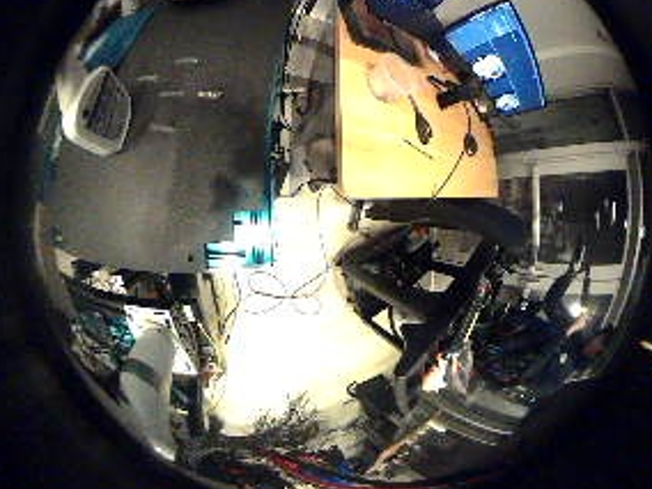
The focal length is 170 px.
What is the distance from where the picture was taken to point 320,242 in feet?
3.869

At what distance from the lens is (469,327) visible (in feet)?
1.480

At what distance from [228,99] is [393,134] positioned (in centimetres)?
37.4

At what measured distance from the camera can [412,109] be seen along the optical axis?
1.202 feet

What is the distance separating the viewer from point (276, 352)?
3.861 feet

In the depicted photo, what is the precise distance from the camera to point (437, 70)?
1.356 feet

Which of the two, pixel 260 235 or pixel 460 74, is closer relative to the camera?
pixel 260 235

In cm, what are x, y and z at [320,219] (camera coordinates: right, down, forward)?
(-3.9, -16.5, 114.0)

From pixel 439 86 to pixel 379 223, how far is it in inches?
39.85

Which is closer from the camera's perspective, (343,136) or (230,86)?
(230,86)

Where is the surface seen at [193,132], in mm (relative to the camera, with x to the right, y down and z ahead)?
(-207, -152, 184)

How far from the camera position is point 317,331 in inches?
50.70

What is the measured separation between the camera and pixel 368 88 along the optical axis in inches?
11.60

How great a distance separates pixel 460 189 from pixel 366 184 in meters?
0.505

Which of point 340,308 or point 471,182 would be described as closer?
point 471,182

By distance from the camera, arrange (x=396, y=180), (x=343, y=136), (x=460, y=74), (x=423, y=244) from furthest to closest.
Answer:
(x=423, y=244) → (x=460, y=74) → (x=396, y=180) → (x=343, y=136)

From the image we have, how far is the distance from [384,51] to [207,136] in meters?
0.569

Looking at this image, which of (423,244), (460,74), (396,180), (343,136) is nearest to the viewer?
(343,136)

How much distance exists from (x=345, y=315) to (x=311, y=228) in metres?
0.752

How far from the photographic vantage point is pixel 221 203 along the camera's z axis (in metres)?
0.227

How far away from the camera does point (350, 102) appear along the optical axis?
285 mm

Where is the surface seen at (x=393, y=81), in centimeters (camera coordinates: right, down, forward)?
(13.5, -32.2, 22.8)

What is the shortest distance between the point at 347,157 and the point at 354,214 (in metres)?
0.938
